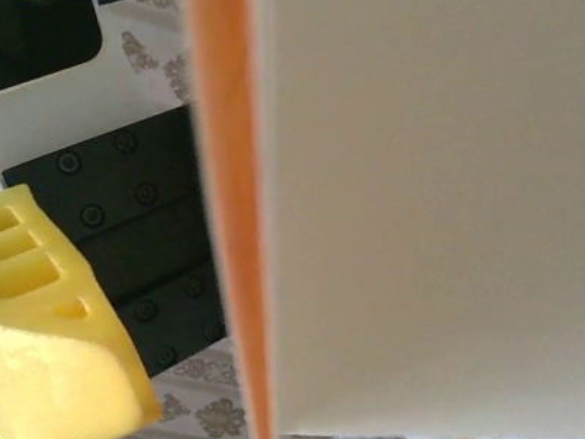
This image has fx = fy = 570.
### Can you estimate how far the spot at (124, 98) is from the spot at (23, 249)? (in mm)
The distance is about 65mm.

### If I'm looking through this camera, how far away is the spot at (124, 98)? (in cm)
Estimated at 15.6cm.

